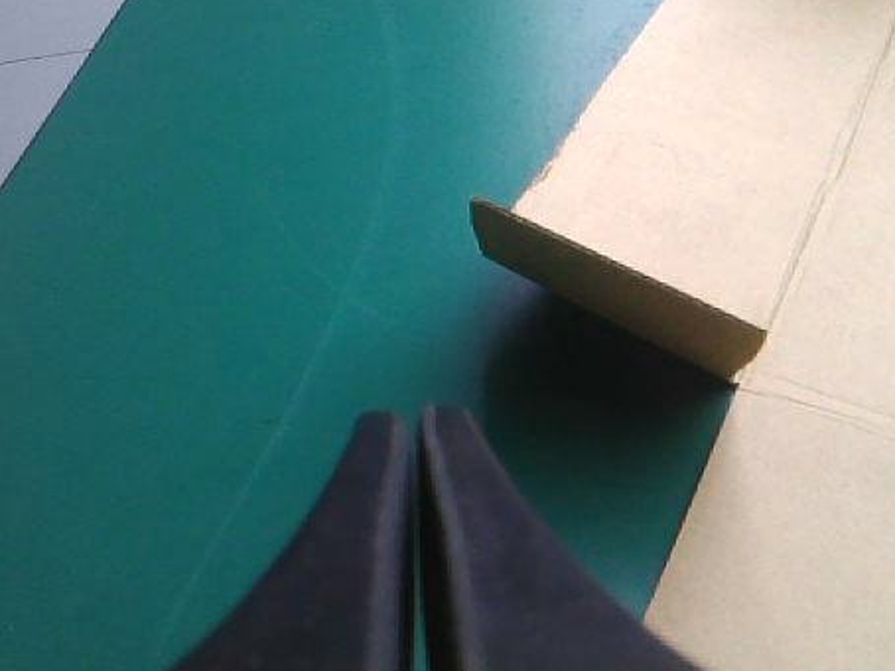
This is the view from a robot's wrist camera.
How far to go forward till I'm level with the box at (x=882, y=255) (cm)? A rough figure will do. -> About 23 centimeters
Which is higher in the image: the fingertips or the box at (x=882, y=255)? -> The box at (x=882, y=255)
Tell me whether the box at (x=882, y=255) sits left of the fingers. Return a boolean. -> False
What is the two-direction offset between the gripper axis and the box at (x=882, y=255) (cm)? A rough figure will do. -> 18 centimeters to the right, 7 centimeters down
